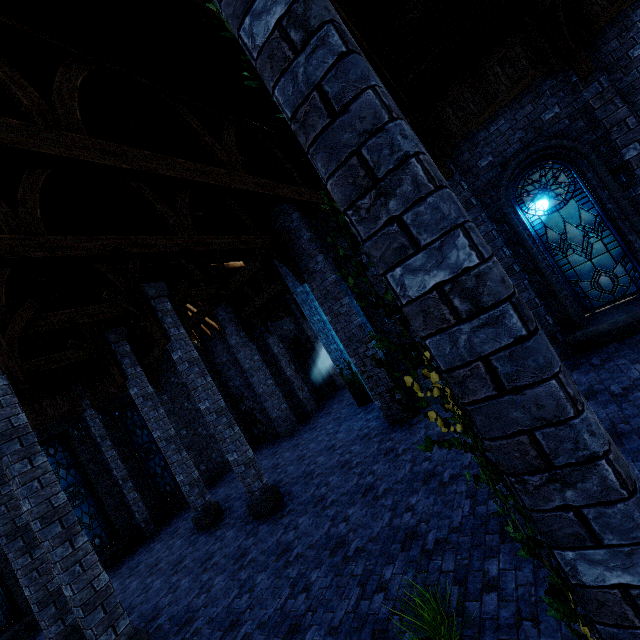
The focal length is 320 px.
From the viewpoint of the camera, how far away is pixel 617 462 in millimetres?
1400

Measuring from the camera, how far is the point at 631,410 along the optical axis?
498cm

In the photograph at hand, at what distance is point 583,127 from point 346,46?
26.2 ft

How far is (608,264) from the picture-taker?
24.0 feet

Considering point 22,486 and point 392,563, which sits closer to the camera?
point 392,563

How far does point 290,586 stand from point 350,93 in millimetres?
6908

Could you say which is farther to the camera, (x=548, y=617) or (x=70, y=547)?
(x=70, y=547)

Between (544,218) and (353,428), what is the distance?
28.6ft

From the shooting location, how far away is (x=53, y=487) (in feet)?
19.1

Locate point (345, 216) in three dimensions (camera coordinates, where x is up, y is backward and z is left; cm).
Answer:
(57, -175, -14)

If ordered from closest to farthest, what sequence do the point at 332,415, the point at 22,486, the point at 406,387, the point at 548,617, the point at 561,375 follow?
the point at 561,375 < the point at 548,617 < the point at 22,486 < the point at 406,387 < the point at 332,415

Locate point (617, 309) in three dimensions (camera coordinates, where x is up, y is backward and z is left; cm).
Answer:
(23, -715, -665)

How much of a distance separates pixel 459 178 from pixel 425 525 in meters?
7.61

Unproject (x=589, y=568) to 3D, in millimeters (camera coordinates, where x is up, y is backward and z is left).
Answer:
(-1163, -1497, -1261)

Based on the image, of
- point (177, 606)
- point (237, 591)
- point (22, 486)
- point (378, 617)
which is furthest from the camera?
point (177, 606)

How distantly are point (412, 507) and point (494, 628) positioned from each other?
2493 mm

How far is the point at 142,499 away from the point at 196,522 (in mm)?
4818

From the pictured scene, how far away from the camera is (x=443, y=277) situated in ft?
5.01

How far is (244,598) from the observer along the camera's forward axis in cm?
585

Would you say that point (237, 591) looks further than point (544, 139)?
No

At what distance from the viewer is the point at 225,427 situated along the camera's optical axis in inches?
351

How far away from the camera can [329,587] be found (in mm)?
4949

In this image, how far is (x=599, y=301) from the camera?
7.55m
